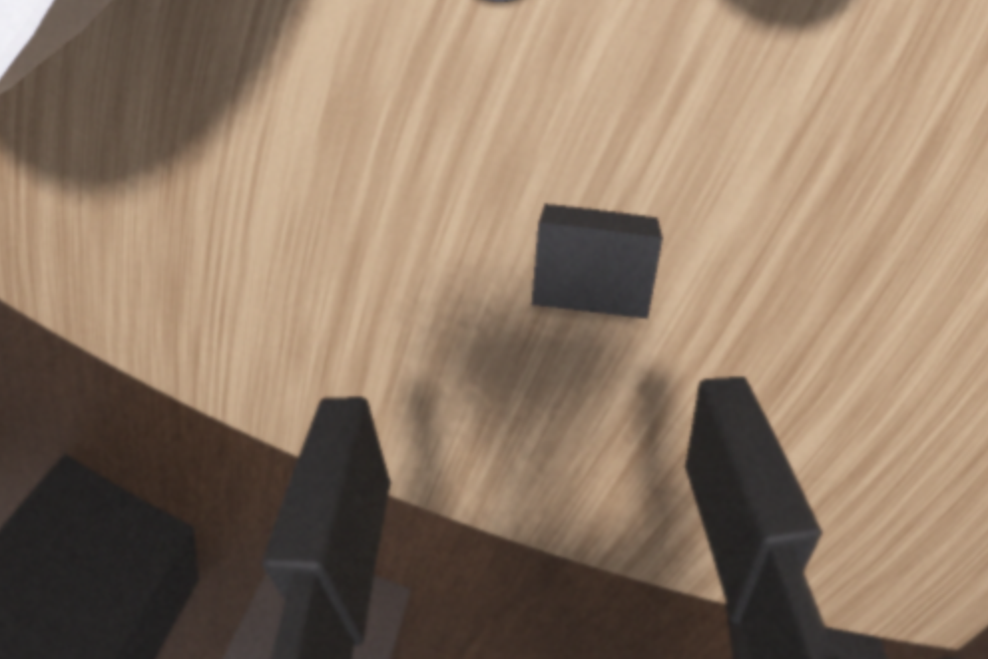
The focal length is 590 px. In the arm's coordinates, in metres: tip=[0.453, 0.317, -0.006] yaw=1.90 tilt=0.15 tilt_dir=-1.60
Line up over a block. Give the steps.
Block: at (596, 261)
Going straight down, the gripper lands at: (559, 294)
Error right in the picture ≈ 0.010 m
Error up in the picture ≈ 0.014 m
Picture right, in the arm's axes = (cos(yaw), sin(yaw)) = (cos(1.90), sin(1.90)) = (-0.323, 0.946)
Picture up, in the arm's axes = (-sin(yaw), cos(yaw)) = (-0.946, -0.323)
Move = error right × picture right + error up × picture up = 0.010 × (-0.323, 0.946) + 0.014 × (-0.946, -0.323) = (-0.016, 0.005) m
Target = tip + move = (0.453, 0.317) + (-0.016, 0.005) = (0.437, 0.322) m
Length of the move = √((-0.016)² + 0.005²) = 0.017 m
Lined up before the move (within 0.02 m)? 0.017 < 0.02, so yes
